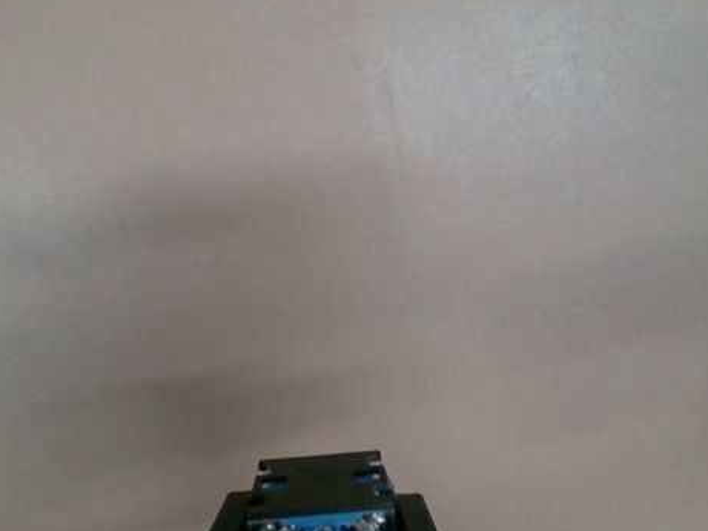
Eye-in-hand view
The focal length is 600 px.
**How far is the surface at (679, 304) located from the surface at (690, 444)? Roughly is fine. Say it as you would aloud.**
eight centimetres

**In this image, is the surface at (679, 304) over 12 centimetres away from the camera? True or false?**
true

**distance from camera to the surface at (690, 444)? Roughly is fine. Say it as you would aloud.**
thirty-one centimetres

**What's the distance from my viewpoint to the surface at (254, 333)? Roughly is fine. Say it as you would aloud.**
twenty-nine centimetres

